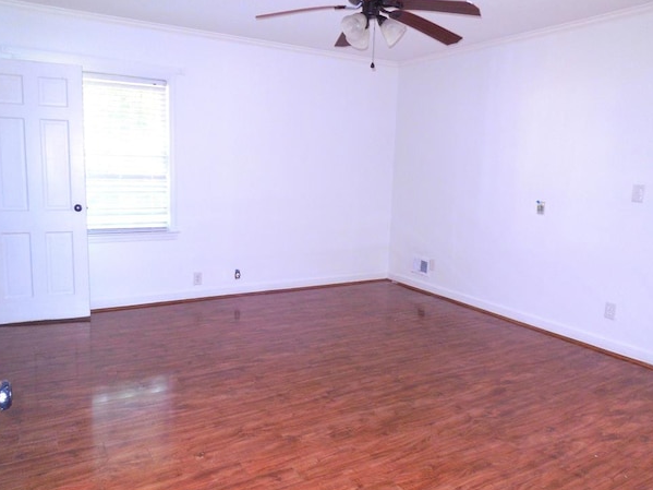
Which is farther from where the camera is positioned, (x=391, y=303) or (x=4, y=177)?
(x=391, y=303)

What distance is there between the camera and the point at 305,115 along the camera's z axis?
554 centimetres

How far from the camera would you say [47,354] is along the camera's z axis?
3674mm

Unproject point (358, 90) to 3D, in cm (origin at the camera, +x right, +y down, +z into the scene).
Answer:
(36, -178, 581)

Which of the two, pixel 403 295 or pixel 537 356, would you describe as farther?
pixel 403 295

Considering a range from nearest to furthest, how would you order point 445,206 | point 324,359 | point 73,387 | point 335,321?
point 73,387, point 324,359, point 335,321, point 445,206

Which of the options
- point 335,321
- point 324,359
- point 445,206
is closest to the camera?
point 324,359

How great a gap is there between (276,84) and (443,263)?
2639mm

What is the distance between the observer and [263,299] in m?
5.31

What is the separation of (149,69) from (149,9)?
2.02 ft

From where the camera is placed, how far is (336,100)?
5.70 m

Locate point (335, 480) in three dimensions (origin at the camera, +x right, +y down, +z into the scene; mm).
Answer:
(40, 1079, 2326)

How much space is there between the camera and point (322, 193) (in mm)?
5778

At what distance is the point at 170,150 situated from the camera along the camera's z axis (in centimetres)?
485

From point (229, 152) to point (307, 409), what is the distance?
302 cm

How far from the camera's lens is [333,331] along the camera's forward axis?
4.39 metres

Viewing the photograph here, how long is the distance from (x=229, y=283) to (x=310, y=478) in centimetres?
324

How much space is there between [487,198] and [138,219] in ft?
11.2

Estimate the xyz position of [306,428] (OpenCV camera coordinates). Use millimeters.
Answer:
(-107, 999, 2769)

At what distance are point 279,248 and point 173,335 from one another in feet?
5.83

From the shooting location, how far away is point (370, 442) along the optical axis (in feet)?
8.68

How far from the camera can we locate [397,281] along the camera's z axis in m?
6.26

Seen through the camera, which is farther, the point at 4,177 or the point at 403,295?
the point at 403,295
